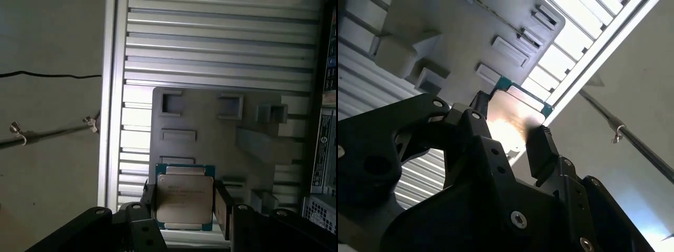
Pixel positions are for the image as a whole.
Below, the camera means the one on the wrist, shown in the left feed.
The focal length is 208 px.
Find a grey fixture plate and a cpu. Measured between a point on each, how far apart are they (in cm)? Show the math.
Grey fixture plate: at (210, 132), depth ≈ 35.4 cm
Cpu: at (184, 197), depth ≈ 15.7 cm
Difference across the image ≈ 7.5 cm
Depth difference = 35.4 - 15.7 = 19.7 cm
Distance = sqrt(difference across the image^2 + depth difference^2) = sqrt(7.5^2 + 19.7^2) = 21.1 cm
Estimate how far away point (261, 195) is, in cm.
35.1
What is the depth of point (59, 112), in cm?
119.5
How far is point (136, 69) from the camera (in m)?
0.355
